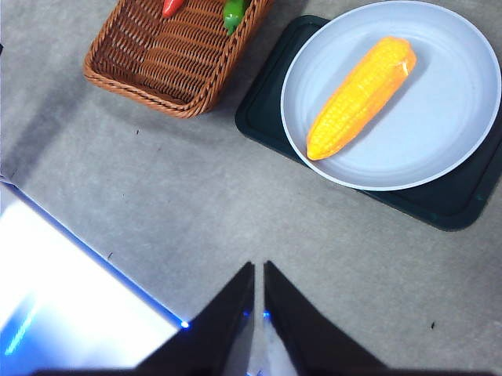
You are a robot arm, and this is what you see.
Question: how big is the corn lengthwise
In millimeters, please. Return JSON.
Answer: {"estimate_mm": 139}

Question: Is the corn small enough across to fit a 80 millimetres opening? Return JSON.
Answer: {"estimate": true}

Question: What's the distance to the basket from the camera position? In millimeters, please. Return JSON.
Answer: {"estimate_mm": 470}

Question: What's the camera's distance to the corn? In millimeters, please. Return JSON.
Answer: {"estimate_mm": 327}

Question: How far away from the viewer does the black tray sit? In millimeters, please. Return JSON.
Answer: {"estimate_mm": 321}

